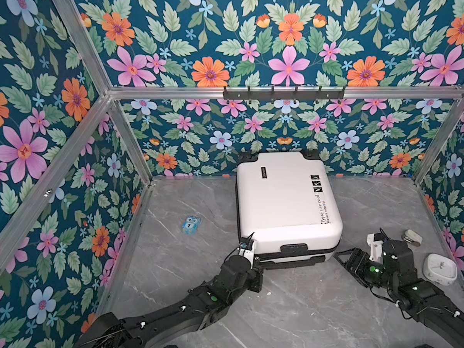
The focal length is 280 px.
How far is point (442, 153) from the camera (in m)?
1.11
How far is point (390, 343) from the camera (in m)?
0.82
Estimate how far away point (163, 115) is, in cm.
102.6
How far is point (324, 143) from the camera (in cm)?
113.0
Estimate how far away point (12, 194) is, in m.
0.63
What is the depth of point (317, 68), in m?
0.90
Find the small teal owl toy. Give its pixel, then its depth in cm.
(190, 225), 104.9 cm
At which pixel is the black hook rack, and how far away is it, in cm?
(248, 95), 92.9 cm
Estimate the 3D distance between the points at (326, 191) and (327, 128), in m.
0.30
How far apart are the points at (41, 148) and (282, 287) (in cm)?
76.8
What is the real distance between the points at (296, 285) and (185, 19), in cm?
85.1
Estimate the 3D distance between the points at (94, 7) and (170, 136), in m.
0.43
